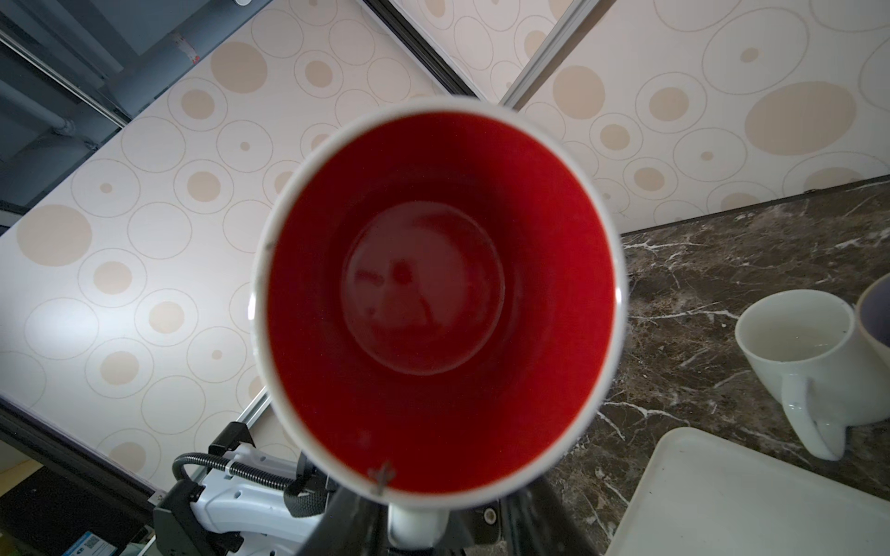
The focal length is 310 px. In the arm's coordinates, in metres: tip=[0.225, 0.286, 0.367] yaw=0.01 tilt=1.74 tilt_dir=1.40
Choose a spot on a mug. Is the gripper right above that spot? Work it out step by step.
Mug: pixel (814, 362)
Going straight down, the gripper lands at: (441, 452)
Gap right in the picture ≈ 0.176 m
Gap up in the picture ≈ 0.154 m
Picture right, in the arm's axes = (cos(yaw), sin(yaw)) = (cos(0.01), sin(0.01)) = (1.000, 0.010)
Picture up, in the arm's axes = (-sin(yaw), cos(yaw)) = (-0.010, 1.000)
Move = gap right * picture right + gap up * picture up = 0.176 * (1.000, 0.010) + 0.154 * (-0.010, 1.000) = (0.174, 0.156) m
Target = tip + move = (0.225, 0.286) + (0.174, 0.156) = (0.399, 0.442) m
Distance to move = sqrt(0.174^2 + 0.156^2) = 0.234 m
Lined up (within 0.02 m)? 0.234 >= 0.02, so no
